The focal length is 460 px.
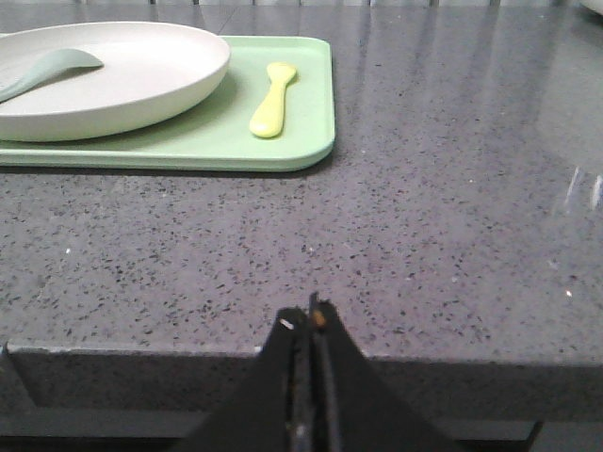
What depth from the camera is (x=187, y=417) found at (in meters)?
0.184

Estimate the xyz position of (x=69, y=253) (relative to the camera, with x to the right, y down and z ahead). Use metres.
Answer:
(-0.106, 0.018, 0.216)

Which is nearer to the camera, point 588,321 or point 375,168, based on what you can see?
point 588,321

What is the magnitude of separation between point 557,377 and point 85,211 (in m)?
0.226

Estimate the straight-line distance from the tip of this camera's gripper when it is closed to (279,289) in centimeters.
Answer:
8.0

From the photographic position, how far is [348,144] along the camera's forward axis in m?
0.308

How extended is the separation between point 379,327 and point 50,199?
18.9cm

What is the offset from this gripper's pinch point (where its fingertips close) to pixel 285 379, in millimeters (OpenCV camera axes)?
(-5, -4, -36)

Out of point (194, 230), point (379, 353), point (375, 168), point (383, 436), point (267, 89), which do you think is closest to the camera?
point (383, 436)

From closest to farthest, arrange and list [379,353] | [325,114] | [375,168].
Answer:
1. [379,353]
2. [375,168]
3. [325,114]

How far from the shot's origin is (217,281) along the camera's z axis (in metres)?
0.200

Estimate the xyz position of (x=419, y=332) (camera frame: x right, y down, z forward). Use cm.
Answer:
(4.6, 4.5, 17.7)

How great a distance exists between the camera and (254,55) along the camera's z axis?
46.7cm

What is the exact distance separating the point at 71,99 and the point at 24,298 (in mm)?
219

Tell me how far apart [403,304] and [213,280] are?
8.1 centimetres

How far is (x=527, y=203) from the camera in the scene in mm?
249

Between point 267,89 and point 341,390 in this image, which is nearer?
point 341,390

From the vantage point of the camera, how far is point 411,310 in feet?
0.611

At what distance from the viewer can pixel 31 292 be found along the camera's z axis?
0.640 feet

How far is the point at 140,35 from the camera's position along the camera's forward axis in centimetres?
44.6

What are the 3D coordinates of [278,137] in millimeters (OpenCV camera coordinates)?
(-13, -52, 310)

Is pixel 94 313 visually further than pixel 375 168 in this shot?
No

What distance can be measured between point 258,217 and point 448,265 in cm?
9.6

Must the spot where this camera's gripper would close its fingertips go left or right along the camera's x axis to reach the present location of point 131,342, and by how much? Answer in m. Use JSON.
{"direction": "left", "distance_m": 0.065}

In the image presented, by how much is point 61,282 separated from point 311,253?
109mm

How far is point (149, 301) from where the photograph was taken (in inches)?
7.49

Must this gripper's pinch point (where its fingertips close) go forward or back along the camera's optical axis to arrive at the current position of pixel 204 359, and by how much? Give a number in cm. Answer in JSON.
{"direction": "forward", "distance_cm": 5.3}
